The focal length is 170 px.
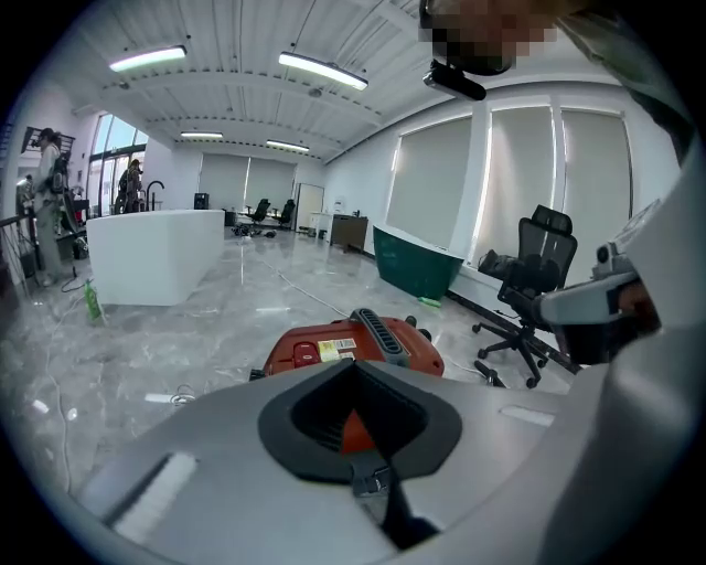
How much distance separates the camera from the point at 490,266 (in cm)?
146.3

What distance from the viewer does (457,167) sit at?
185.1 centimetres

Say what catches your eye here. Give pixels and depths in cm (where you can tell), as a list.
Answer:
- green tub (414,264): 165.9 cm
- office chair (535,277)
- switch (303,352): 20.8 cm
- vacuum cleaner (351,345): 24.0 cm

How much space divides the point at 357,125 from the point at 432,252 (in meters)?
3.932

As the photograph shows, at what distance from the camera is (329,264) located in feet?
7.813

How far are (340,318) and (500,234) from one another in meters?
2.006

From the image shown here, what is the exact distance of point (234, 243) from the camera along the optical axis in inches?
103.81

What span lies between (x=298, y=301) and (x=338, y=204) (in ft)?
12.967

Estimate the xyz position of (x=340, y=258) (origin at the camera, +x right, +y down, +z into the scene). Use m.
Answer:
(-0.197, -0.368, 2.870)

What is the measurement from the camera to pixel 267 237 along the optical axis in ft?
12.246

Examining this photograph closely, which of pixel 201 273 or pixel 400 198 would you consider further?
pixel 400 198

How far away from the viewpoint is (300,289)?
1.389 meters

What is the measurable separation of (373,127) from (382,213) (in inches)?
85.85

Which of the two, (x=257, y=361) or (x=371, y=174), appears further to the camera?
(x=371, y=174)

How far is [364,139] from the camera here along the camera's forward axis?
11.771 ft

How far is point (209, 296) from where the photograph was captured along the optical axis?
0.982m

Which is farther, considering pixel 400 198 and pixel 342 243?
pixel 342 243

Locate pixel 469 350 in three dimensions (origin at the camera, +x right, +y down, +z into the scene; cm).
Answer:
(79.9, 48.0, 94.1)
